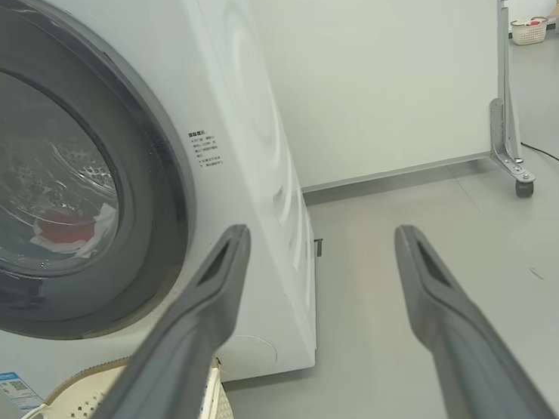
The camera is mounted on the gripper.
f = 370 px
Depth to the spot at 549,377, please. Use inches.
18.4
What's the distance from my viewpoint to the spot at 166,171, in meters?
0.418
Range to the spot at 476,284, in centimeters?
66.3
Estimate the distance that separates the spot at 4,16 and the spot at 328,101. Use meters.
0.692
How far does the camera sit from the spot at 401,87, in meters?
0.894
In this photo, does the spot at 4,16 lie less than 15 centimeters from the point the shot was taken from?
No
